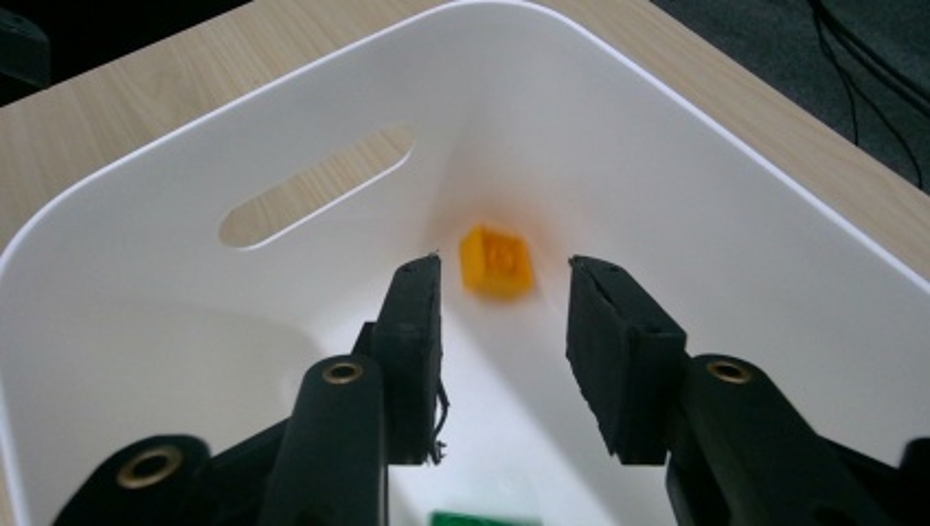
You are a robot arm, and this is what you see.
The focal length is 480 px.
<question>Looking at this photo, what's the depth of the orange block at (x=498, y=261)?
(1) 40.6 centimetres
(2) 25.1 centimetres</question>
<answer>2</answer>
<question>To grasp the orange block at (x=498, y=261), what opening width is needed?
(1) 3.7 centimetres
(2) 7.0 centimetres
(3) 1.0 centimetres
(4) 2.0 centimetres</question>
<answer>1</answer>
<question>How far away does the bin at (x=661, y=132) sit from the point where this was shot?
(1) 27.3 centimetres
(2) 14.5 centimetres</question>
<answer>2</answer>
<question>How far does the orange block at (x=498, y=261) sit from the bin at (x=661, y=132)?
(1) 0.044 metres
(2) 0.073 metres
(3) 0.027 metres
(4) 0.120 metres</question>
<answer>4</answer>
